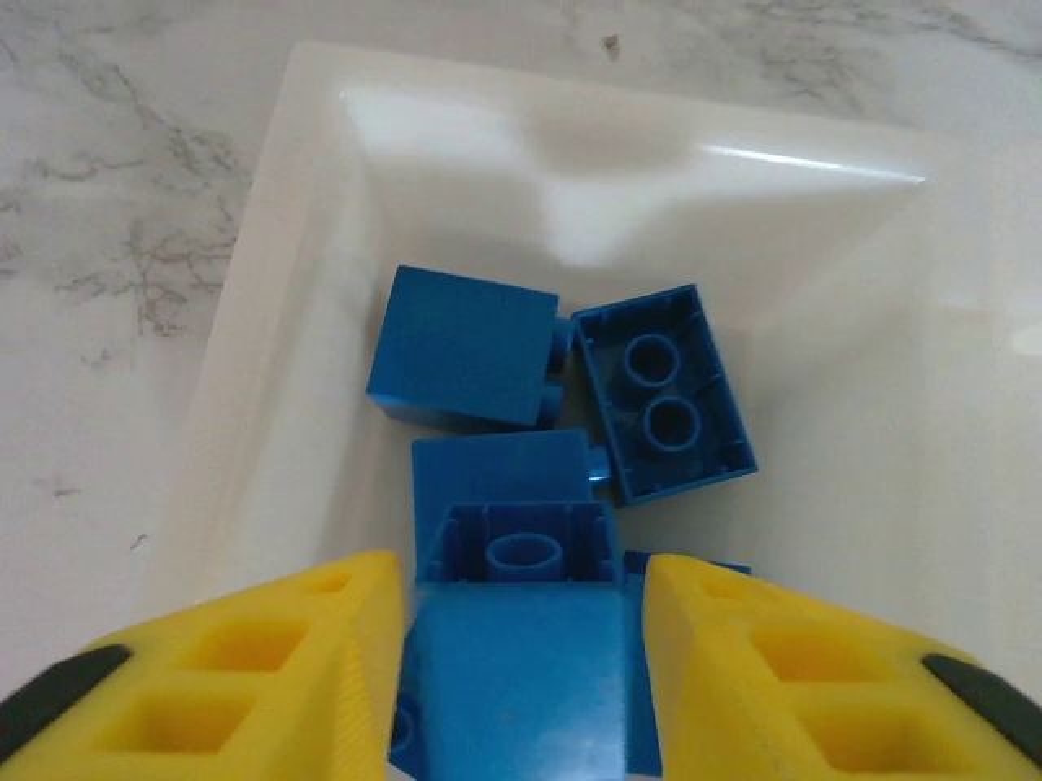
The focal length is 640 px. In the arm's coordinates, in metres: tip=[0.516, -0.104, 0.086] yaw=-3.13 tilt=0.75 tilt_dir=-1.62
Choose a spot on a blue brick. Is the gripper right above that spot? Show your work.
Blue brick: pixel (518, 643)
Going straight down, the gripper lands at: (519, 578)
Gap right in the picture ≈ 0.000 m
Gap up in the picture ≈ -0.011 m
Picture right, in the arm's axes = (cos(yaw), sin(yaw)) = (cos(-3.13), sin(-3.13)) = (-1.000, -0.012)
Picture up, in the arm's axes = (-sin(yaw), cos(yaw)) = (0.012, -1.000)
Move = gap right * picture right + gap up * picture up = 0.000 * (-1.000, -0.012) + (-0.011) * (0.012, -1.000) = (0.000, 0.011) m
New position = tip + move = (0.516, -0.104) + (0.000, 0.011) = (0.516, -0.093) m
Distance to move = sqrt(0.000^2 + 0.011^2) = 0.011 m
Lined up (within 0.02 m)? 0.011 < 0.02, so yes
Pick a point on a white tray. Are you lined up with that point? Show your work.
White tray: pixel (285, 342)
Going straight down, the gripper lands at: (519, 578)
Gap right in the picture ≈ -0.040 m
Gap up in the picture ≈ 0.037 m
Picture right, in the arm's axes = (cos(yaw), sin(yaw)) = (cos(-3.13), sin(-3.13)) = (-1.000, -0.012)
Picture up, in the arm's axes = (-sin(yaw), cos(yaw)) = (0.012, -1.000)
Move = gap right * picture right + gap up * picture up = -0.040 * (-1.000, -0.012) + 0.037 * (0.012, -1.000) = (0.040, -0.037) m
New position = tip + move = (0.516, -0.104) + (0.040, -0.037) = (0.556, -0.141) m
Distance to move = sqrt(0.040^2 + (-0.037)^2) = 0.054 m
Lined up (within 0.02 m)? 0.054 >= 0.02, so no
